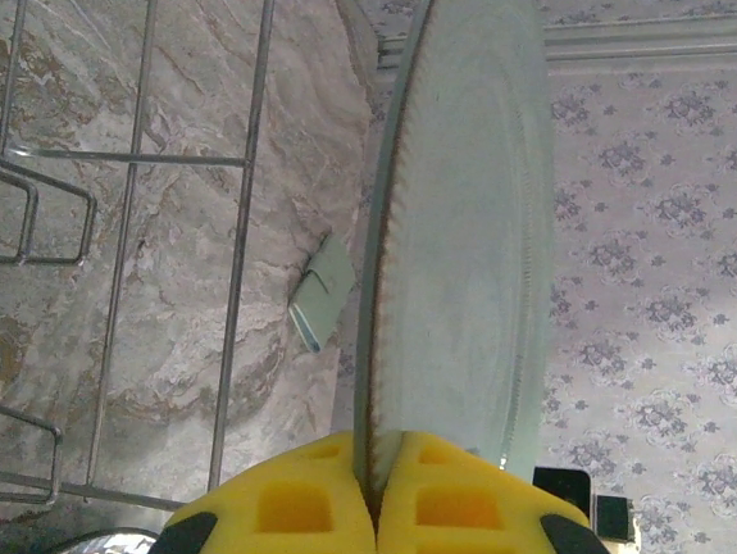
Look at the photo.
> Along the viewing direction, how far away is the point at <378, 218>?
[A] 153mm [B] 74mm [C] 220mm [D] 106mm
B
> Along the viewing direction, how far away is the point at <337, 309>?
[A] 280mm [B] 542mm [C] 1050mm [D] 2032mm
B
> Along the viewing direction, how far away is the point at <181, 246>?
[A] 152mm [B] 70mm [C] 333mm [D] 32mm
C
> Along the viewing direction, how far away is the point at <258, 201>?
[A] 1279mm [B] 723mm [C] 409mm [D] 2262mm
C
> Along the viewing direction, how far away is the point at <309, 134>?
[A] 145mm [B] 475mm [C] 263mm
B
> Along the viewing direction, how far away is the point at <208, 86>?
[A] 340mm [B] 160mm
A
